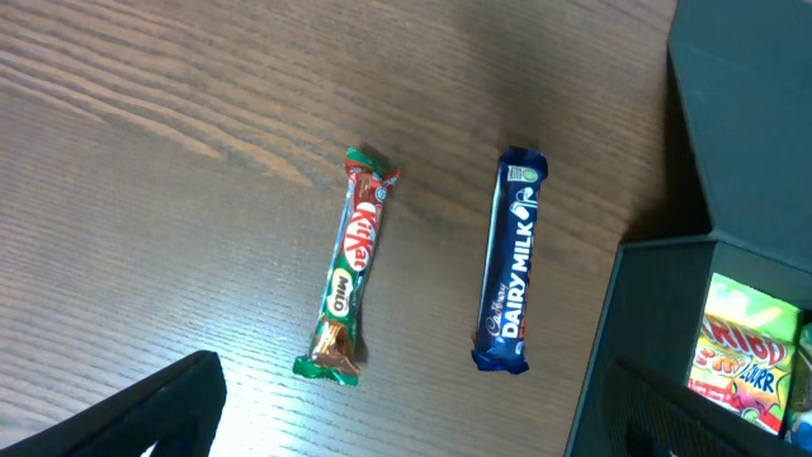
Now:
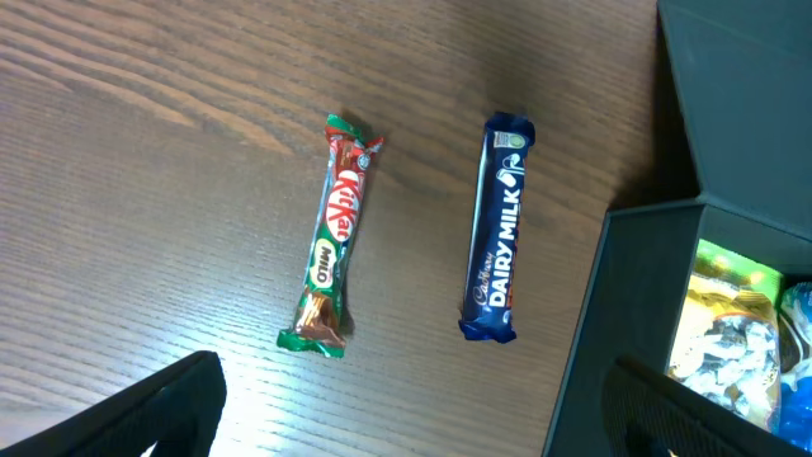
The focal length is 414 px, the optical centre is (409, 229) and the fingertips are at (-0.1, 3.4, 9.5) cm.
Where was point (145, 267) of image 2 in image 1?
[168, 292]
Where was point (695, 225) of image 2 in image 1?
[708, 260]
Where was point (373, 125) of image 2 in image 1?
[390, 157]
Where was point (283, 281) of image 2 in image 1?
[300, 308]
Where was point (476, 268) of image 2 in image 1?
[489, 299]
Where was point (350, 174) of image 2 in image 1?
[368, 206]
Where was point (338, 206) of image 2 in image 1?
[355, 236]
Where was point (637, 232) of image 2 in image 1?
[650, 266]
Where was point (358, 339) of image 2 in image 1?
[372, 367]
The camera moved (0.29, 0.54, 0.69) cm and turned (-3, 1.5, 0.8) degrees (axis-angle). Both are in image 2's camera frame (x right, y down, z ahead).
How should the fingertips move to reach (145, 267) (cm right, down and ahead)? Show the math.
Match in image 1: (168, 292)
Lens distortion: small, but there's too little parallax to triangulate reliably
Depth by eye ≈ 24.8 cm
Right of the camera ≈ -16.0 cm
Down from the camera ≈ 2.3 cm
From the fingertips = (right, down, depth) − fingertips = (-16.0, 2.3, 24.8) − (-0.1, 3.4, 9.5) = (-15.9, -1.1, 15.3) cm
If I closed now, would that point be between the fingertips? no
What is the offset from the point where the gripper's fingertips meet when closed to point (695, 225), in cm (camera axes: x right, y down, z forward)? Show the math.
Match in image 1: (708, 260)
Lens distortion: small
Corrected for the turn = (708, 260) rotated by (3, -1.5, -0.8) degrees = (691, 234)
Disparity in y = 234 − 225 = 9 px, too small to triangulate
Depth by eye ≈ 21.4 cm
Right of the camera ≈ 15.0 cm
Down from the camera ≈ -0.2 cm
From the fingertips = (right, down, depth) − fingertips = (15.0, -0.2, 21.4) − (-0.1, 3.4, 9.5) = (15.1, -3.6, 11.9) cm
If I closed now, would that point be between the fingertips? no
